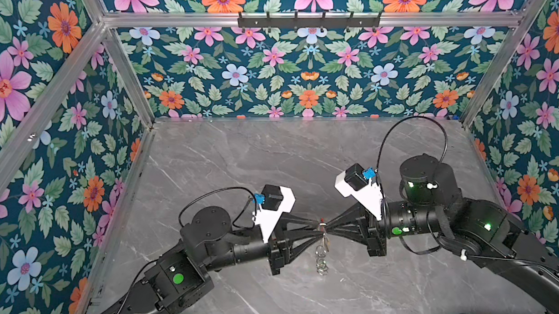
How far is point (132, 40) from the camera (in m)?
1.019
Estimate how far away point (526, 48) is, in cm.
96.9
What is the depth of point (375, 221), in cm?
52.5
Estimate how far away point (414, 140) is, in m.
1.177
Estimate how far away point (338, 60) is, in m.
1.080
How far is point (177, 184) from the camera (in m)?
1.055
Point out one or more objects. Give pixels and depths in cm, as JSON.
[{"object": "black hook rail", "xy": [269, 23], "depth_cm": 93.5}]
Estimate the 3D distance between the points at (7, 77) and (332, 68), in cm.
84.1
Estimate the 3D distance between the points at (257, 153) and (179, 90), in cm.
35.2
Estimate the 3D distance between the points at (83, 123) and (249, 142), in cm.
49.4
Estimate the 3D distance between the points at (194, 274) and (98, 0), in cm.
80.9
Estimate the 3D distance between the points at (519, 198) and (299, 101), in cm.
76.0
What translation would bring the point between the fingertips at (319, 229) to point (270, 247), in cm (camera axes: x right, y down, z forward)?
-8.3, 1.2, -7.1
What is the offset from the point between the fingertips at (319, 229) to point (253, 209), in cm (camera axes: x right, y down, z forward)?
-11.0, -4.9, -7.3
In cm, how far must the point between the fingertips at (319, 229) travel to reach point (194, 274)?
22.2
